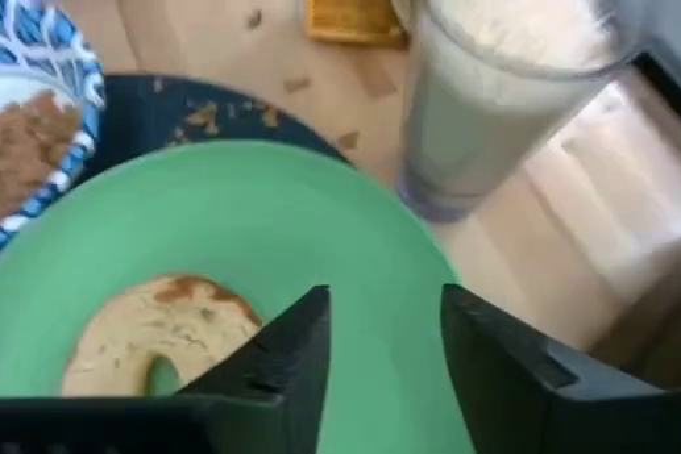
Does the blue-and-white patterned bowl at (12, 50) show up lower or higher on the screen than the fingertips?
The blue-and-white patterned bowl at (12, 50) is higher in the photo.
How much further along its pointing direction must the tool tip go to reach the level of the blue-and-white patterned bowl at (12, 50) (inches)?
8.0in more.
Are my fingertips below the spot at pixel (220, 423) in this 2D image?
No.
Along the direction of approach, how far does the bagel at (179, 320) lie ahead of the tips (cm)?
About 8.5cm, forward only.
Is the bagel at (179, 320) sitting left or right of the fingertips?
Hmm, left.
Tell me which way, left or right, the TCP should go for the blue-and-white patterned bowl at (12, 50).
That's left.
